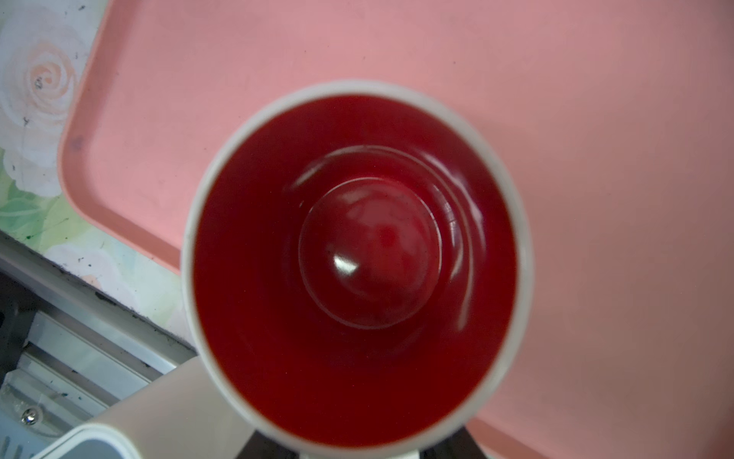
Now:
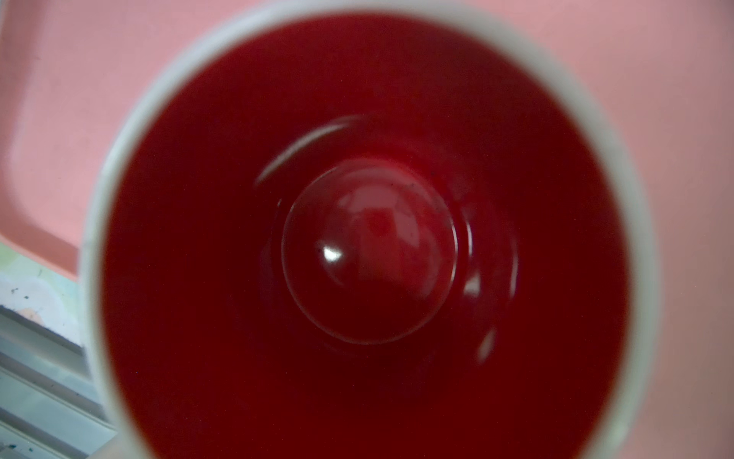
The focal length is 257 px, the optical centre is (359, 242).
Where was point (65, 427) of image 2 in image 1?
[109, 377]
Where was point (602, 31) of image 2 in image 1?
[572, 54]
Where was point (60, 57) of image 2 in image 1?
[137, 69]
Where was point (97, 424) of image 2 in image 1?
[135, 375]
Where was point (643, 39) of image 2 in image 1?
[606, 60]
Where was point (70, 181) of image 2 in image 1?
[135, 166]
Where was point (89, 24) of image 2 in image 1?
[163, 45]
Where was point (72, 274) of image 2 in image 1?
[131, 241]
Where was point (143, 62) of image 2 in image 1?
[202, 74]
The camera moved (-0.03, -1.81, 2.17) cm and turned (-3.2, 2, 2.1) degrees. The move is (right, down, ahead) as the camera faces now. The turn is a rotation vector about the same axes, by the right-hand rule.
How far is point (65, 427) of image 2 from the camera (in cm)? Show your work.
In image 1: (109, 377)
Lens distortion: small, but non-square pixels can throw off triangulation
Estimated depth ≈ 14.5 cm
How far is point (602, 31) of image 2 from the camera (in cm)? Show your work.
In image 1: (572, 54)
Lens distortion: small, but non-square pixels can throw off triangulation
Estimated depth ≈ 10.3 cm
